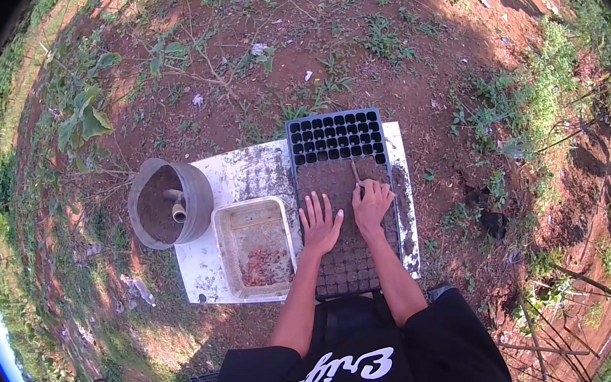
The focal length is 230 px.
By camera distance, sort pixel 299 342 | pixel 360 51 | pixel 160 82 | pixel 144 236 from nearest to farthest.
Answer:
pixel 299 342 → pixel 144 236 → pixel 360 51 → pixel 160 82

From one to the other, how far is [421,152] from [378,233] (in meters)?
1.05

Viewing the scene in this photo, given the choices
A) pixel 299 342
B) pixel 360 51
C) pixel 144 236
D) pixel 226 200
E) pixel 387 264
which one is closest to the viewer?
pixel 299 342

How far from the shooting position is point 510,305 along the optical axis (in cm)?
114.3

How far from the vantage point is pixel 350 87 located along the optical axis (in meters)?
1.36

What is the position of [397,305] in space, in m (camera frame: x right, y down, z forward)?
(0.182, 0.227, 0.389)

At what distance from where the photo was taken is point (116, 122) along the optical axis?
65.87 inches

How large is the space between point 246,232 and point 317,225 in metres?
0.24

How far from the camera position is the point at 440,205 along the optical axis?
1.28 metres

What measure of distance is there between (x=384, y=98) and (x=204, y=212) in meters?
1.29

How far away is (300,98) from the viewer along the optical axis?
136.3 centimetres

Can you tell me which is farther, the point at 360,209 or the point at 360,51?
the point at 360,51

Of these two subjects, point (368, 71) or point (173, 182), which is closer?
point (173, 182)

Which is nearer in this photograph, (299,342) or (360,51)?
(299,342)

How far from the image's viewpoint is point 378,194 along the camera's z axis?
551 mm

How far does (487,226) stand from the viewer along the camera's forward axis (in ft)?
3.83

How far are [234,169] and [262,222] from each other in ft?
0.63

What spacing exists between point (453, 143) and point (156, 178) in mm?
1562

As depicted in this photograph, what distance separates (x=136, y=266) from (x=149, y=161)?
5.653 feet

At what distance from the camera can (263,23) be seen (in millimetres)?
1464

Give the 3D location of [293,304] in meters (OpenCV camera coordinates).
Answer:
(-0.025, 0.220, 0.408)

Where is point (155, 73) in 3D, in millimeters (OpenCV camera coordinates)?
(-375, -298, 427)

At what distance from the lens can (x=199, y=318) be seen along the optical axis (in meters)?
1.55
